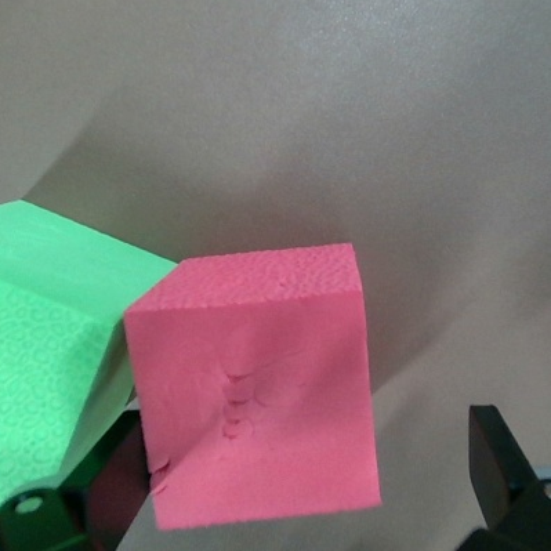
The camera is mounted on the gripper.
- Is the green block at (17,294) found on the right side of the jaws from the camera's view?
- no
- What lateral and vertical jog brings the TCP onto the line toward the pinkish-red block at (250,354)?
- left by 1.4 cm, then up by 3.0 cm
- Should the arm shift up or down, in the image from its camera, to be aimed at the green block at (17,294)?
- up
